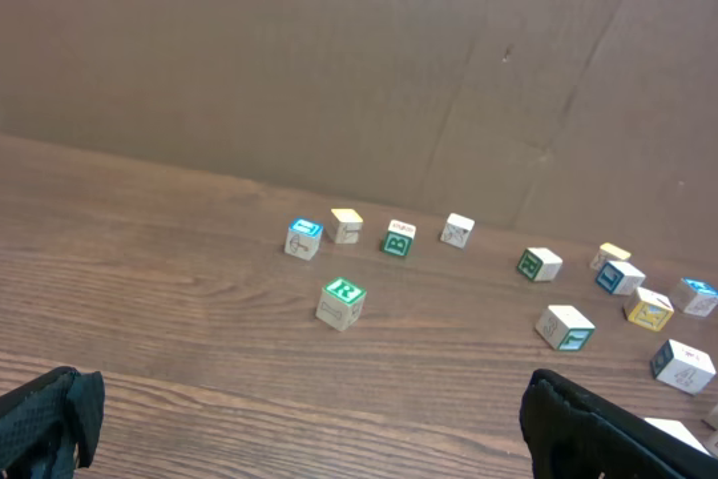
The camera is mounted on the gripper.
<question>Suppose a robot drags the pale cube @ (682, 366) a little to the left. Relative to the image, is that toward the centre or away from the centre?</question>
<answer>toward the centre</answer>
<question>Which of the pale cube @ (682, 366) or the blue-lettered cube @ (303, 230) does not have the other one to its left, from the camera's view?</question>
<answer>the blue-lettered cube</answer>
